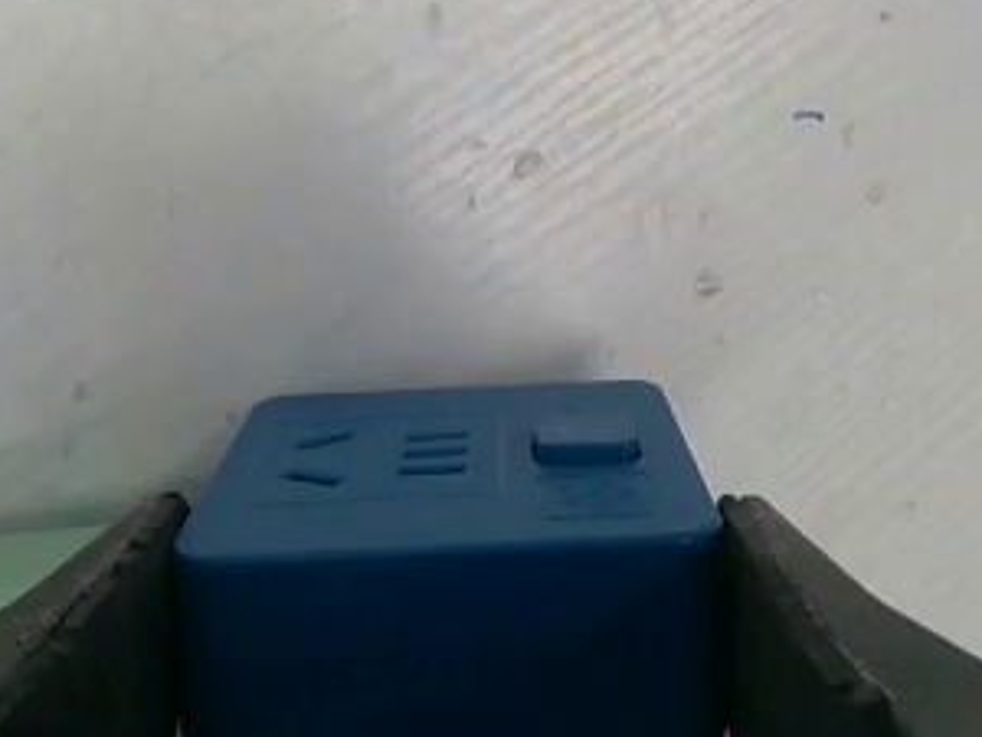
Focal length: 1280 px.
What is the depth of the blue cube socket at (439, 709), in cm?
12.9
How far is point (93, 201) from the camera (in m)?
0.172
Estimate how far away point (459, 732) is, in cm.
12.8
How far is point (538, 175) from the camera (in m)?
0.189
